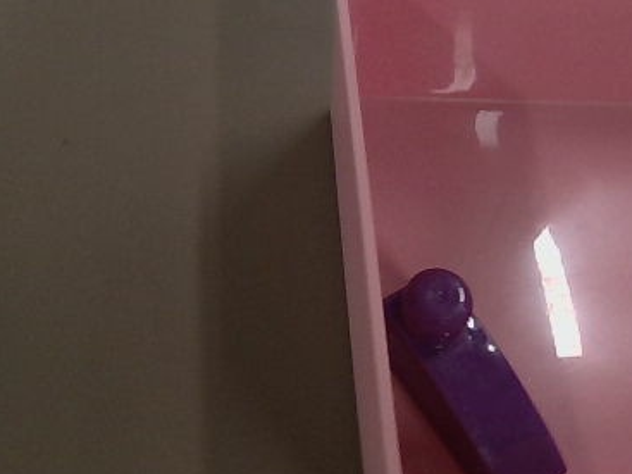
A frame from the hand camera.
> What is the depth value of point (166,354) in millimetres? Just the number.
338
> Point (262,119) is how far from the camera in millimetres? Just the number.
394
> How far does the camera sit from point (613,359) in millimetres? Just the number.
351
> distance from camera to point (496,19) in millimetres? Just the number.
358
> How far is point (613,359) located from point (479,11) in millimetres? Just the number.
168
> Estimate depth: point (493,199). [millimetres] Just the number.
383
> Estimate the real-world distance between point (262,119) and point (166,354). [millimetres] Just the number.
124
